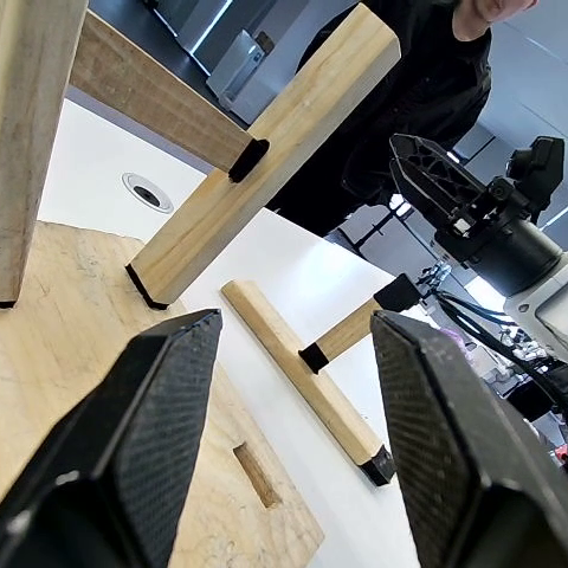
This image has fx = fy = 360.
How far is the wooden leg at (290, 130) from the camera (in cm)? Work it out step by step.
Actual span ≈ 21.1 cm
Opposite edges: (144, 296), (384, 25)
Span in the image = √((384 − 144)² + (296 − 25)²) = 362 px
Distance = focal length × actual span ÷ span in the image = 360 × 21.1 ÷ 362 = 21.0 cm
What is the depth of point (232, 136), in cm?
18.9
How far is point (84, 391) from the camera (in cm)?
15.9
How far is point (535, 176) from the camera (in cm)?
24.2
